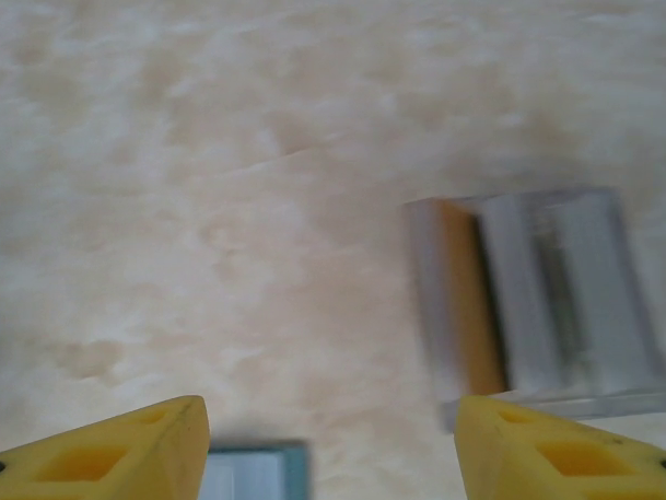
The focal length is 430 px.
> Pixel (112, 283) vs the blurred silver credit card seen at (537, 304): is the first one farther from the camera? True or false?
true
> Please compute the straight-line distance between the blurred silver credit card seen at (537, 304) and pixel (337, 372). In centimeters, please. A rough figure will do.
roughly 12 centimeters
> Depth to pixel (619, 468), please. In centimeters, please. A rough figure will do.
roughly 6 centimeters
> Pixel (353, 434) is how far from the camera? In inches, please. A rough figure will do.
roughly 9 inches
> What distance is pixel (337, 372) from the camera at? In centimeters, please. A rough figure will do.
roughly 25 centimeters
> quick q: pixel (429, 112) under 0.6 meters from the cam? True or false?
true
